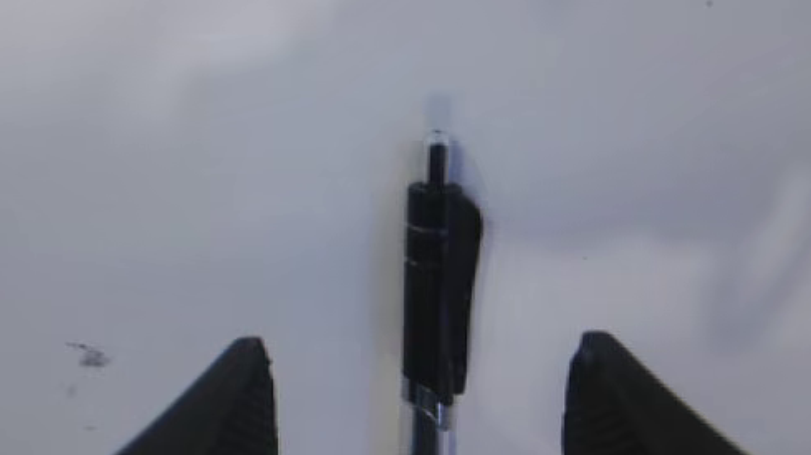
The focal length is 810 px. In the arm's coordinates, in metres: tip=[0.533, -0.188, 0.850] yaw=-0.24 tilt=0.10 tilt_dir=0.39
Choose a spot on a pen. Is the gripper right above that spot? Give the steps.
Pen: at (436, 303)
Where the gripper would land: (391, 214)
Error right in the image ≈ 0.008 m
Error up in the image ≈ -0.016 m
Image right, in the arm's axes = (cos(yaw), sin(yaw)) = (cos(-0.24), sin(-0.24)) = (0.971, -0.238)
Image up, in the arm's axes = (-sin(yaw), cos(yaw)) = (0.238, 0.971)
Move = error right × image right + error up × image up = 0.008 × (0.971, -0.238) + (-0.016) × (0.238, 0.971) = (0.004, -0.017) m
Goal = tip + move = (0.533, -0.188) + (0.004, -0.017) = (0.537, -0.205) m
Length of the move = √(0.004² + (-0.017)²) = 0.017 m
Lined up (within 0.02 m)? 0.017 < 0.02, so yes
